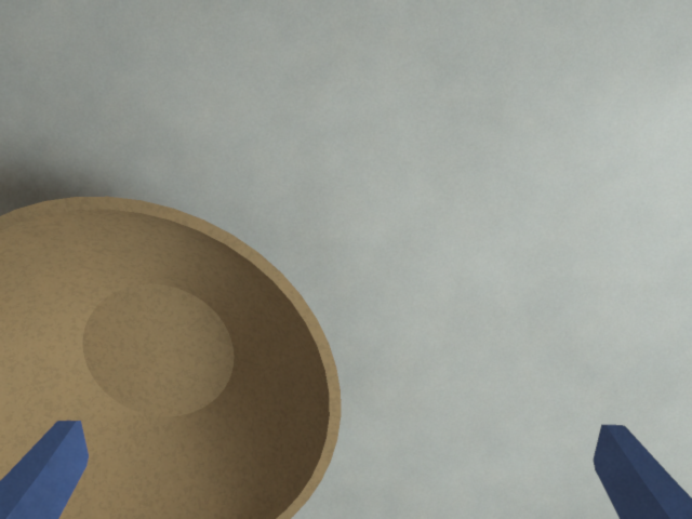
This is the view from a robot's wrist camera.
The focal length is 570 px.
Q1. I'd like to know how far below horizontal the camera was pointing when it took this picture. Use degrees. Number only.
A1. 70

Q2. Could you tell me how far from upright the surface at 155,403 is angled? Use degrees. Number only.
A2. 90

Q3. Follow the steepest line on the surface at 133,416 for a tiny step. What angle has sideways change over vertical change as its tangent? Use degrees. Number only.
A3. 55

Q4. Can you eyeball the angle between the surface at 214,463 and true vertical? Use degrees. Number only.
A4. 50

